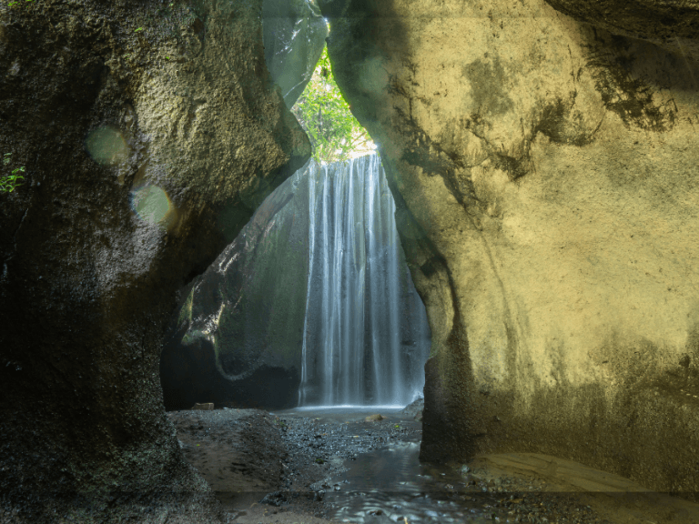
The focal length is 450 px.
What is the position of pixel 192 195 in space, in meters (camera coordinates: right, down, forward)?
(-1.27, -0.54, 3.71)

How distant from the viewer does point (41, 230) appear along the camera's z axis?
304 centimetres

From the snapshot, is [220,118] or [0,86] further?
[220,118]

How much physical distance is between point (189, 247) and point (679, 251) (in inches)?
158

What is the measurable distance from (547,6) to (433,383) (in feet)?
13.3

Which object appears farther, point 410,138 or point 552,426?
point 410,138

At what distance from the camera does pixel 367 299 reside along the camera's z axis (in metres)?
14.3

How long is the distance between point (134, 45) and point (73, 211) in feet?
4.60

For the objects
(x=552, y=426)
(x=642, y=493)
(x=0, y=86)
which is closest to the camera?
(x=0, y=86)

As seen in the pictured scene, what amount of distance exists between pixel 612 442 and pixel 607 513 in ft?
1.88

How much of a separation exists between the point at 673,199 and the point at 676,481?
7.21 feet

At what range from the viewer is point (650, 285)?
3792mm

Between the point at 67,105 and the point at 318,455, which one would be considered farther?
the point at 318,455

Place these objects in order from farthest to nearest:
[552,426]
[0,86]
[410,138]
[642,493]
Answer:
1. [410,138]
2. [552,426]
3. [642,493]
4. [0,86]

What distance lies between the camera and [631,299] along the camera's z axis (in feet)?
12.8

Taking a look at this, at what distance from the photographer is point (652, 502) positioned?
348cm

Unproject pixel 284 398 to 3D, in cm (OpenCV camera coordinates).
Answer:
(-190, 399, 1336)

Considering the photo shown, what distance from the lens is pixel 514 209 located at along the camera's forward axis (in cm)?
465

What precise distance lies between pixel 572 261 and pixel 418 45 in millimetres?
2919

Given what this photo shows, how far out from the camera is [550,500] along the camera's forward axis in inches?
153

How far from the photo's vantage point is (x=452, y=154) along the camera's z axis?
504 cm

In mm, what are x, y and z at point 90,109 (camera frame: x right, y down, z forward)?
(-1933, -1139, 3429)

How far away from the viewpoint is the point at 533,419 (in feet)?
14.5
